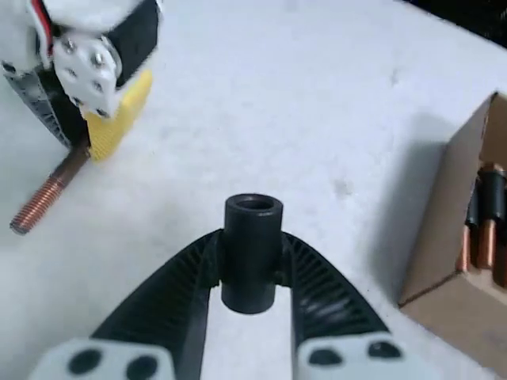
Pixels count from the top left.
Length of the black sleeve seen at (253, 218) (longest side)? 4.1 cm
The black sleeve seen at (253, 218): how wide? 1.9 cm
